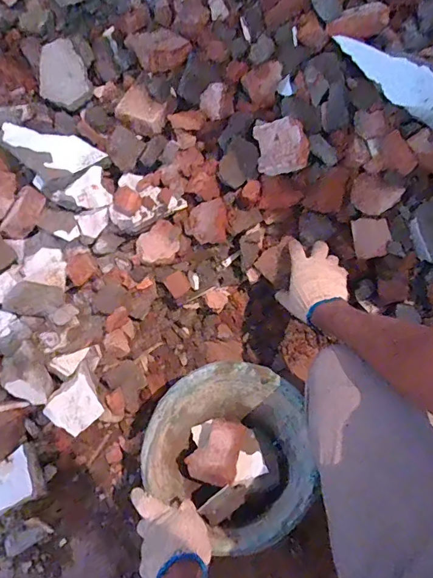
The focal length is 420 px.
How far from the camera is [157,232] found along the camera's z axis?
0.79m

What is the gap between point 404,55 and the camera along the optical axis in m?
0.75

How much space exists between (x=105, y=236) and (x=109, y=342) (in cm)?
20.5

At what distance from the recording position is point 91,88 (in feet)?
2.60

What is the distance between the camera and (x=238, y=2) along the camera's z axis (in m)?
0.81

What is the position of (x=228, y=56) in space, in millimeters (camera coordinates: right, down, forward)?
(23, -438, 789)

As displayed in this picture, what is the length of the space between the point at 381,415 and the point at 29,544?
1.984 ft

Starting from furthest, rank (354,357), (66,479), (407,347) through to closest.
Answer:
1. (66,479)
2. (354,357)
3. (407,347)

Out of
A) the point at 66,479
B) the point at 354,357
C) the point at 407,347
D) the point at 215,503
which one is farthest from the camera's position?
the point at 66,479

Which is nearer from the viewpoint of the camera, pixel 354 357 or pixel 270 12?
pixel 354 357

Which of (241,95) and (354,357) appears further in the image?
(241,95)

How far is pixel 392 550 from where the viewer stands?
1.497 feet

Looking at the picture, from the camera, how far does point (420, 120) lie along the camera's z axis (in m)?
0.76

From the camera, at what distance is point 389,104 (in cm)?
75.8

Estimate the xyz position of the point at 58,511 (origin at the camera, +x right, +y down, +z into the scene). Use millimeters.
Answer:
(-272, 384, 724)

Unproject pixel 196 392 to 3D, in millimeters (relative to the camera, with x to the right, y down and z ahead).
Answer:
(-34, 173, 704)

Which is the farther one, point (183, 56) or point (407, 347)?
point (183, 56)

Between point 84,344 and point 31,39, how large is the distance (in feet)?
2.04

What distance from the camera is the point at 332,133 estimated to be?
2.541 feet

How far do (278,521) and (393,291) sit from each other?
1.446 feet

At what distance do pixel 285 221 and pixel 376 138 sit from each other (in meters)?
0.21

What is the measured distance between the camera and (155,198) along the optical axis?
31.38 inches

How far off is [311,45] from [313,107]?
0.421 feet
